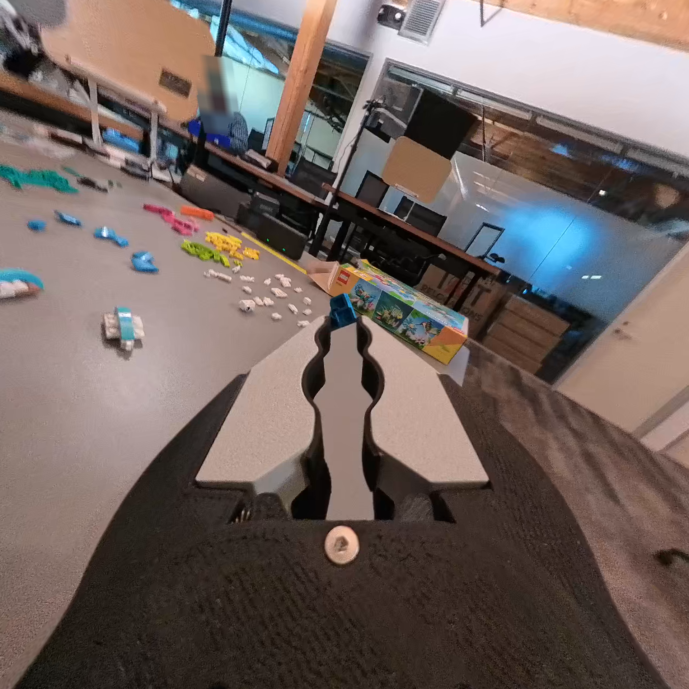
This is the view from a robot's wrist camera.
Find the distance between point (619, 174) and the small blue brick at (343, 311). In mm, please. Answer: 4249 mm.
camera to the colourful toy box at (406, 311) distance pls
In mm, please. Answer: 512 mm.
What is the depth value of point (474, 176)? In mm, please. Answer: 3423 mm.
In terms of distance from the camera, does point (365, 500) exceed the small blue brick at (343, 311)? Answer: Yes.
